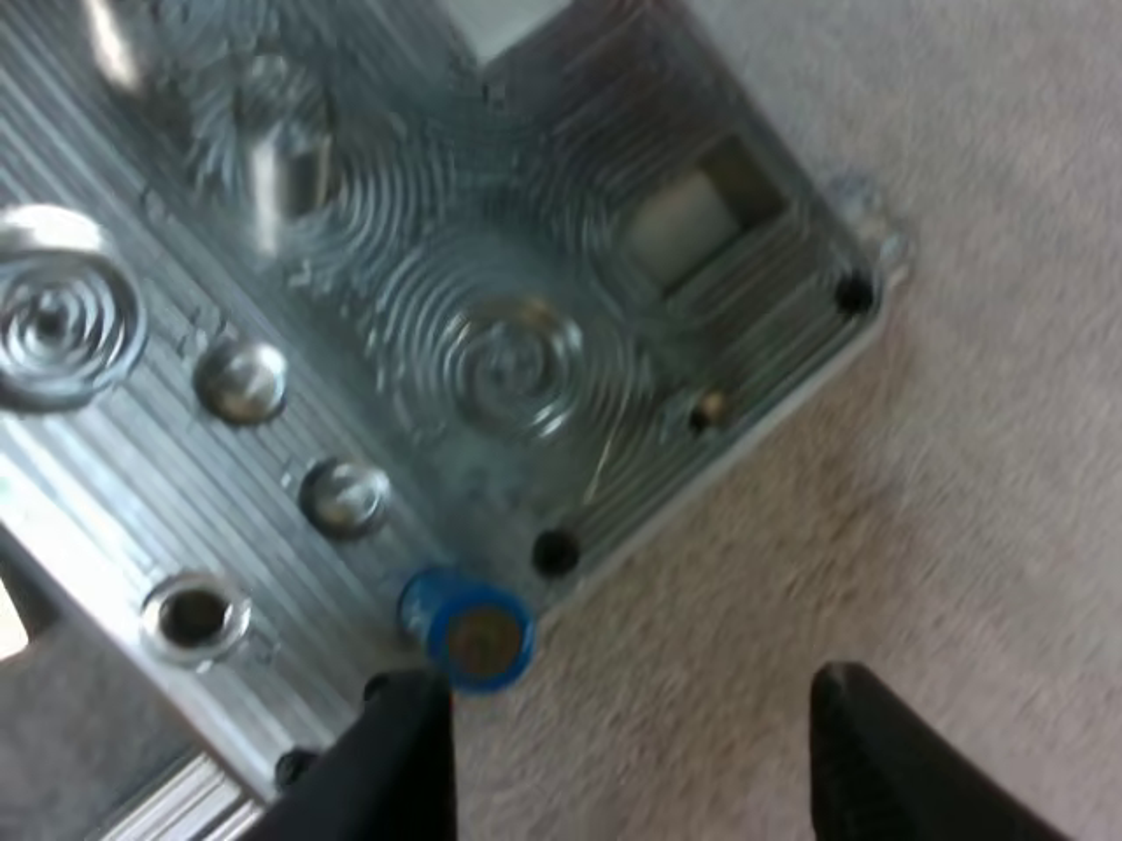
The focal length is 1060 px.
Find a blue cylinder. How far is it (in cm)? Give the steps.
Pixel: (468, 622)
Edge pixels: (429, 657), (508, 593)
Apparent size = sqrt((508 - 429)**2 + (657 - 593)**2) = 102 px
Actual size ~ 1.6 cm
Distance = focal length * actual size / apparent size = 1060 * 1.6 / 102 = 16.6 cm
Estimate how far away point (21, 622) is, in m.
0.229
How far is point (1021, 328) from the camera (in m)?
0.331
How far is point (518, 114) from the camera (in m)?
0.231
